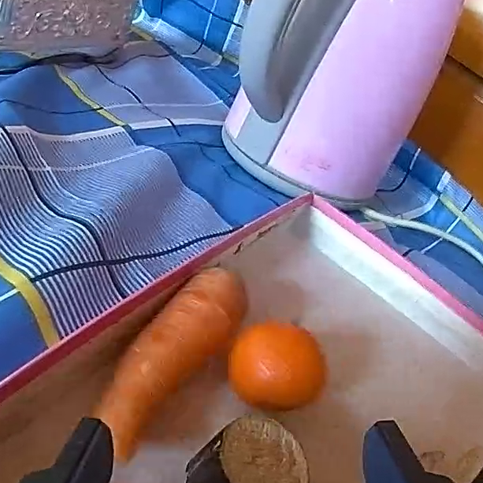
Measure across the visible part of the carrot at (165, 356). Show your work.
Actual size ≈ 2.3 cm
Endpoints: (139, 334), (188, 376)
Apparent size = √((188 − 139)² + (376 − 334)²) = 65 px
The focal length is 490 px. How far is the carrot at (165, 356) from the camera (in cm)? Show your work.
Depth = focal length × actual size / apparent size = 490 × 2.3 / 65 = 17.3 cm
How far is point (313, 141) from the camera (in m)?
0.335
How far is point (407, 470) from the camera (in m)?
0.092
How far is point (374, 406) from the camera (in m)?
0.229
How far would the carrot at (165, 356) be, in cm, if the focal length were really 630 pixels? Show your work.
Depth = focal length × actual size / apparent size = 630 × 2.3 / 65 = 22.3 cm
